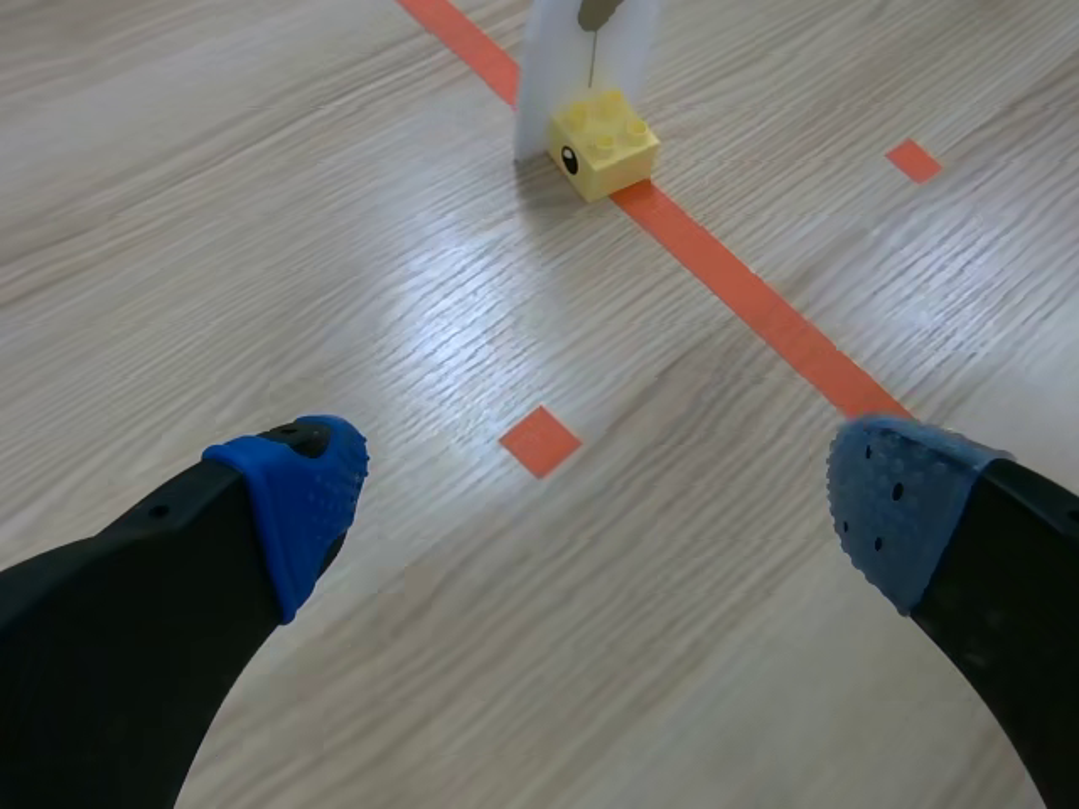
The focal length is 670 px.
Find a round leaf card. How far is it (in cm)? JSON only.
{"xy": [565, 76], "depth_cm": 24.2}
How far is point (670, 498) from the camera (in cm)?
22.2
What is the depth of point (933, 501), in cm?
9.0
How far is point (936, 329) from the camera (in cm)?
25.4
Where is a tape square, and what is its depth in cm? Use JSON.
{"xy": [540, 442], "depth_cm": 22.7}
